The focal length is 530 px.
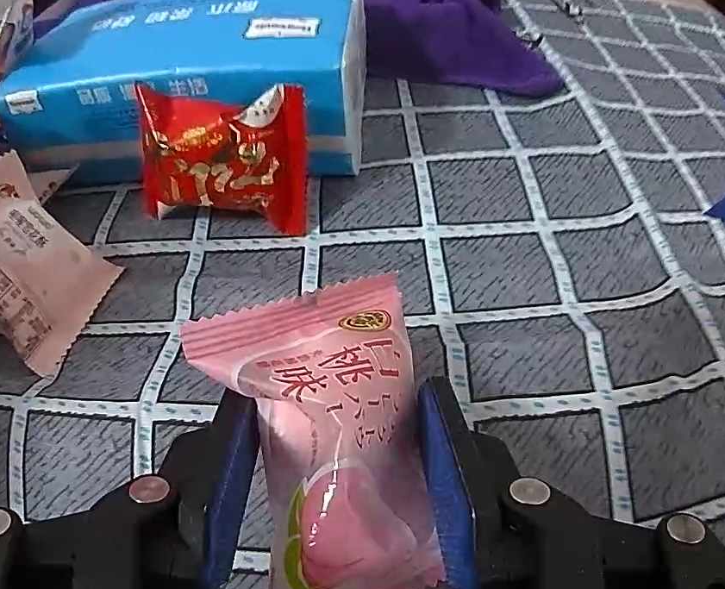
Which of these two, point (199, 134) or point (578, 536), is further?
point (199, 134)

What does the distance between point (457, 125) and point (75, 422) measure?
0.20 m

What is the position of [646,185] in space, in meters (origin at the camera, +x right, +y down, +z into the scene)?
(0.124, -0.045, 0.204)

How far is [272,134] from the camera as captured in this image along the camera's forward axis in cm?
17.3

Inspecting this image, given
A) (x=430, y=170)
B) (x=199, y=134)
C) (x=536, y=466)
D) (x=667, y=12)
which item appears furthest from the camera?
(x=667, y=12)

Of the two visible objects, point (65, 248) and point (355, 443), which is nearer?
point (355, 443)

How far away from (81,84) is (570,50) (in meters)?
0.26

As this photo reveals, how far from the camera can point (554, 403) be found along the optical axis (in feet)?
0.48

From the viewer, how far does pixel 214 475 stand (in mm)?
81

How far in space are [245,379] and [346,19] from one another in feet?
0.49

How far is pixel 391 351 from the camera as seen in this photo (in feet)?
0.38

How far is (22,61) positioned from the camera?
7.57 inches

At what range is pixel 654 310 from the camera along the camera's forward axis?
6.43 inches

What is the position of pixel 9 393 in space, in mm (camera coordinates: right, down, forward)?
(-116, 35, 146)

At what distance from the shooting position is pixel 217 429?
95 millimetres

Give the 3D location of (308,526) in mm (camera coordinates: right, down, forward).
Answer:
(-10, 46, 98)

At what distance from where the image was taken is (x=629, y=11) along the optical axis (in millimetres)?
315

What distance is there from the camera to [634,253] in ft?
0.59

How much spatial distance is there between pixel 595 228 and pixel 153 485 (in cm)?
17.8

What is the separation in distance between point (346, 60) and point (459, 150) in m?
0.07

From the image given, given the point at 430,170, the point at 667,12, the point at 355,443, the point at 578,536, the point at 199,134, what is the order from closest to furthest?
1. the point at 578,536
2. the point at 355,443
3. the point at 199,134
4. the point at 430,170
5. the point at 667,12

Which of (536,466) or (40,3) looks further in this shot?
(40,3)

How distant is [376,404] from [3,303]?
5.30 inches
